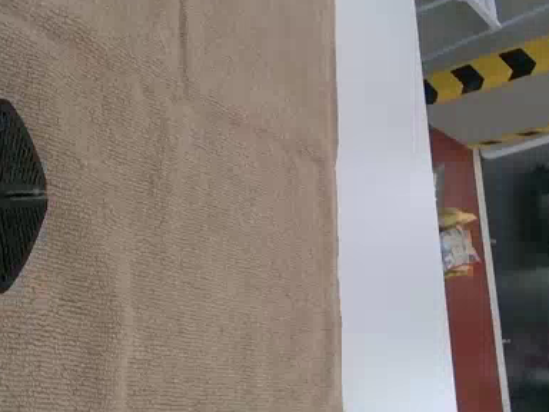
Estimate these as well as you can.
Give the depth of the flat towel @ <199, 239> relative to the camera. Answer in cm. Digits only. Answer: 31.6
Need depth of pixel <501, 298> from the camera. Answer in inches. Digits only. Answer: 119.4
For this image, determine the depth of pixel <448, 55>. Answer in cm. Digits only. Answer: 231.5
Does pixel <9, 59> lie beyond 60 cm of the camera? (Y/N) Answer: N.
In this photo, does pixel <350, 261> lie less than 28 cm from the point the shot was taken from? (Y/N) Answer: N.
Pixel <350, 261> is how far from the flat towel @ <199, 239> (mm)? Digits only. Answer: 161
